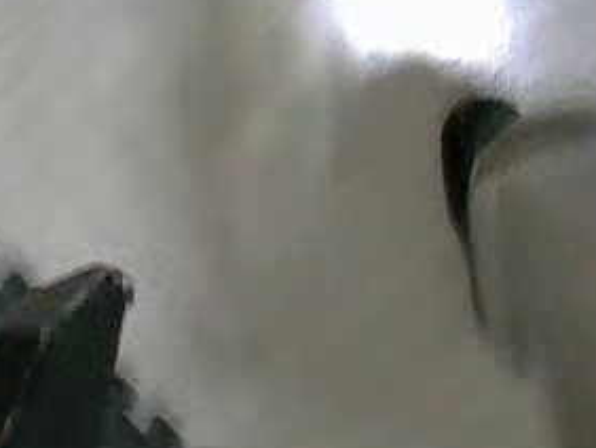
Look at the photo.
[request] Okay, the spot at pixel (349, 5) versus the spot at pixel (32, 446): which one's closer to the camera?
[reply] The spot at pixel (32, 446).
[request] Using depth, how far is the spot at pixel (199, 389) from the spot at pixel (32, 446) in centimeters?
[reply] 60.1 centimetres.
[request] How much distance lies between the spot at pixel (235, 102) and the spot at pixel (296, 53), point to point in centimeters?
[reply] 5.5 centimetres.
